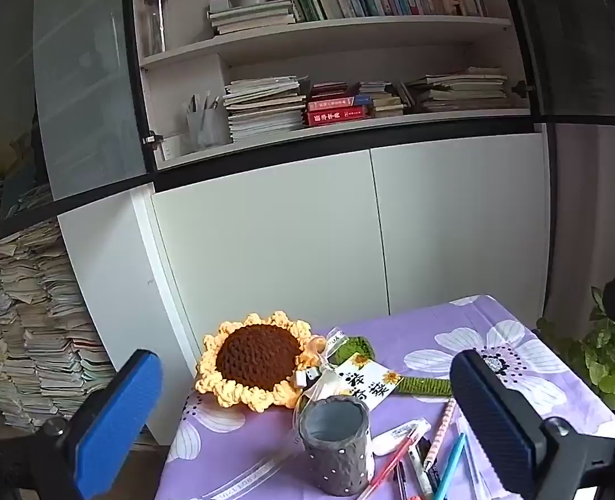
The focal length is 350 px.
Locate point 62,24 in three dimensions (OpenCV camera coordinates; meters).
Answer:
(-0.617, -0.568, 0.556)

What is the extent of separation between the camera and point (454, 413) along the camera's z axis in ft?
1.26

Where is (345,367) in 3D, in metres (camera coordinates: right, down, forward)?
(0.054, 0.169, 0.474)

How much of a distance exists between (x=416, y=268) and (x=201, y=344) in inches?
23.67

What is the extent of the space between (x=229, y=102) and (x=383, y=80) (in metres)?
0.53

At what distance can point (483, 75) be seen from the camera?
32.04 inches

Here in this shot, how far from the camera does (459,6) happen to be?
779 millimetres

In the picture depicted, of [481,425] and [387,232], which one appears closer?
[481,425]

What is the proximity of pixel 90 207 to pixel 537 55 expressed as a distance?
121.5cm

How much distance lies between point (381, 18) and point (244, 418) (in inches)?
34.71

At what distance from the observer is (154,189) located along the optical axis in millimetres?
768

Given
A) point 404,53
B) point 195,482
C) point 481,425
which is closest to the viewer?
point 481,425

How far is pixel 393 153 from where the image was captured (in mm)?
758

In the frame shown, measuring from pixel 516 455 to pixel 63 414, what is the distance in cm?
146.3

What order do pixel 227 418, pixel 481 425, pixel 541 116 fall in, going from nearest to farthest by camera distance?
pixel 481 425, pixel 227 418, pixel 541 116

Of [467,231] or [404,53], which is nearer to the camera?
[467,231]

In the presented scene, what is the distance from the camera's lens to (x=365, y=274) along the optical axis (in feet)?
2.77

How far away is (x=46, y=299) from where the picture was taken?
836 millimetres

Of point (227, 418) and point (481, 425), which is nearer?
point (481, 425)

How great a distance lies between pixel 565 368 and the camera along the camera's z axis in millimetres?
385

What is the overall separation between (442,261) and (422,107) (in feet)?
1.39

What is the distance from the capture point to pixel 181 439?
1.356ft

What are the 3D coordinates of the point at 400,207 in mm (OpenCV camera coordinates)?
(221, -103, 798)
